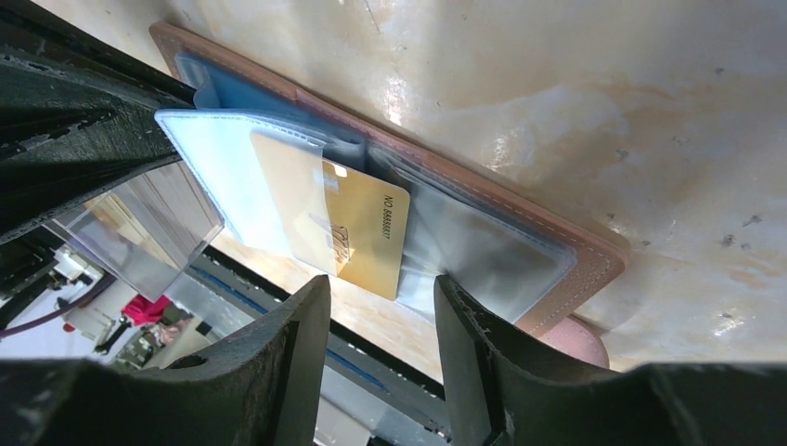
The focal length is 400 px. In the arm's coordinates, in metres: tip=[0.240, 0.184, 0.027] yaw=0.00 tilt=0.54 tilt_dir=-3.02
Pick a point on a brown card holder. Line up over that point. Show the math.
Brown card holder: pixel (599, 267)
Going straight down, the gripper lands at: (393, 266)
Error right in the image ≈ 0.058 m
Error up in the image ≈ 0.044 m
Image right, in the arm's axes = (cos(yaw), sin(yaw)) = (cos(0.00), sin(0.00)) = (1.000, 0.000)
Image up, in the arm's axes = (-sin(yaw), cos(yaw)) = (0.000, 1.000)
Move = error right × image right + error up × image up = 0.058 × (1.000, 0.000) + 0.044 × (0.000, 1.000) = (0.058, 0.044) m
Goal = tip + move = (0.240, 0.184) + (0.058, 0.044) = (0.298, 0.228) m
Length of the move = √(0.058² + 0.044²) = 0.073 m
Already lined up (within 0.02 m)? 0.073 ≥ 0.02, so no
